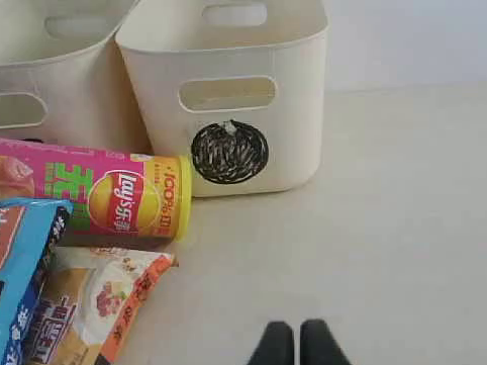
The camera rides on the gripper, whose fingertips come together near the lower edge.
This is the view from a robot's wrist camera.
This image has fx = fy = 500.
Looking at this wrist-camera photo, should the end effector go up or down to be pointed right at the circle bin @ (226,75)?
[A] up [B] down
A
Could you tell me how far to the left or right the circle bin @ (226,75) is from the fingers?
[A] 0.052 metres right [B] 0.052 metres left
B
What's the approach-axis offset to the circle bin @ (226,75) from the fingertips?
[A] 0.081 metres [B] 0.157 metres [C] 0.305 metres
C
